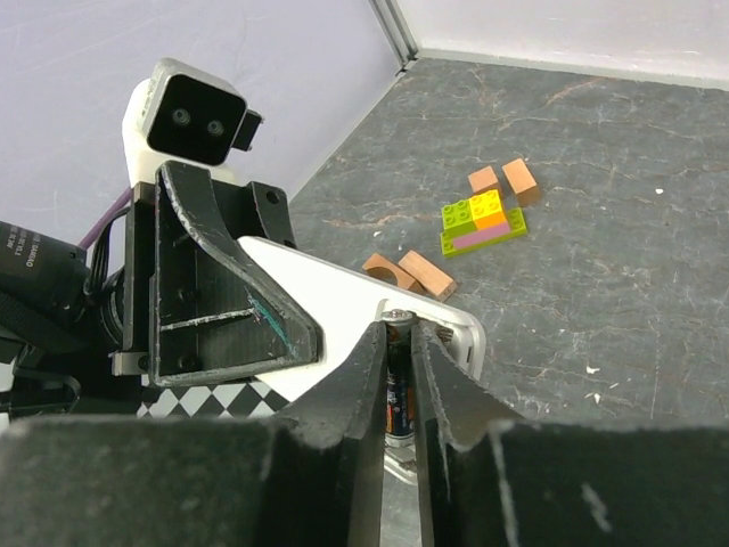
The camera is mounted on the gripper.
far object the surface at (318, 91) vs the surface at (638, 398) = the surface at (318, 91)
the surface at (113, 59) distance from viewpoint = 24.2 inches
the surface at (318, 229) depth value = 27.2 inches
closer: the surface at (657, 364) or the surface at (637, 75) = the surface at (657, 364)
